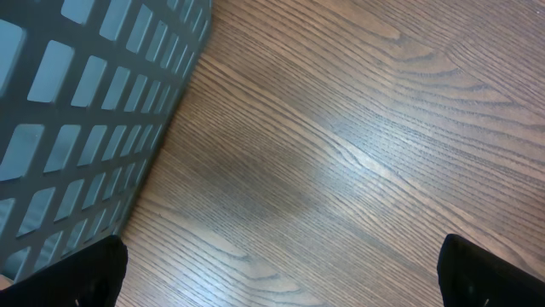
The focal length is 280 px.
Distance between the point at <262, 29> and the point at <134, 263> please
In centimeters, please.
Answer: Somewhere around 29.9 cm.
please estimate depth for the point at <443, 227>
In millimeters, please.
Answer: Depth: 289 mm.
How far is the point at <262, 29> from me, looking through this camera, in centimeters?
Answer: That's 29.0 cm.
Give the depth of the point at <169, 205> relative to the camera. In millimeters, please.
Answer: That's 310 mm.
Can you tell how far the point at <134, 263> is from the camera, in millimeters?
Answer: I'd estimate 318 mm.
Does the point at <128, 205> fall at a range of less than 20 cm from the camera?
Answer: no
